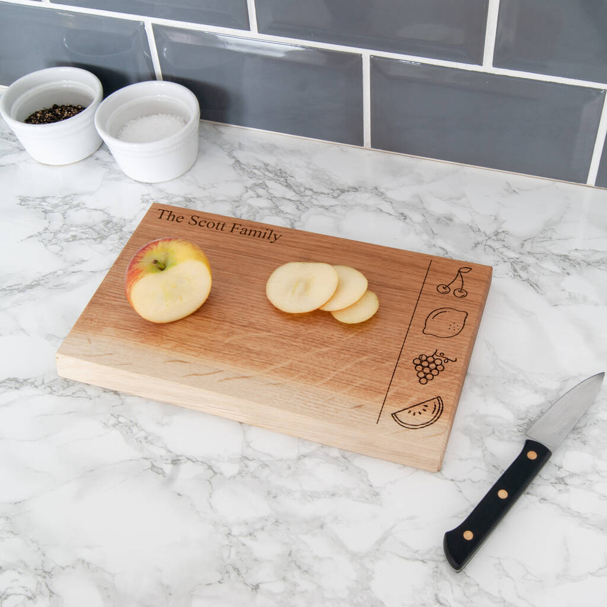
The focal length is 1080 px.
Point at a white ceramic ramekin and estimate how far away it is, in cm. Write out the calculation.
Pixel: (157, 150)
Opposite edges: (123, 89), (181, 173)
Size in the image = sqrt((181 - 123)**2 + (173 - 89)**2) = 102 px
Real size ~ 9.0 cm
Distance from the camera = focal length * real size / size in the image = 1080 * 9.0 / 102 = 95.3 cm
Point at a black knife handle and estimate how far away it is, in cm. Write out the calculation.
Pixel: (494, 505)
Opposite edges: (449, 562), (542, 445)
Size in the image = sqrt((542 - 449)**2 + (562 - 445)**2) = 149 px
Real size ~ 10.0 cm
Distance from the camera = focal length * real size / size in the image = 1080 * 10.0 / 149 = 72.5 cm
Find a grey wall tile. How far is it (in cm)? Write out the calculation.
Pixel: (483, 119)
Opposite edges: (371, 99), (595, 135)
Size in the image = sqrt((595 - 371)**2 + (135 - 99)**2) = 227 px
Real size ~ 18.7 cm
Distance from the camera = focal length * real size / size in the image = 1080 * 18.7 / 227 = 89.0 cm
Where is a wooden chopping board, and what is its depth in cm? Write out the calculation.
Pixel: (290, 347)
Opposite edges: (80, 316), (469, 358)
Size in the image = sqrt((469 - 80)**2 + (358 - 316)**2) = 391 px
Real size ~ 28.8 cm
Distance from the camera = focal length * real size / size in the image = 1080 * 28.8 / 391 = 79.5 cm
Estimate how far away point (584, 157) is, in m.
0.881
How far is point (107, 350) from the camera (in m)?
0.799
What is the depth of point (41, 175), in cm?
97.2
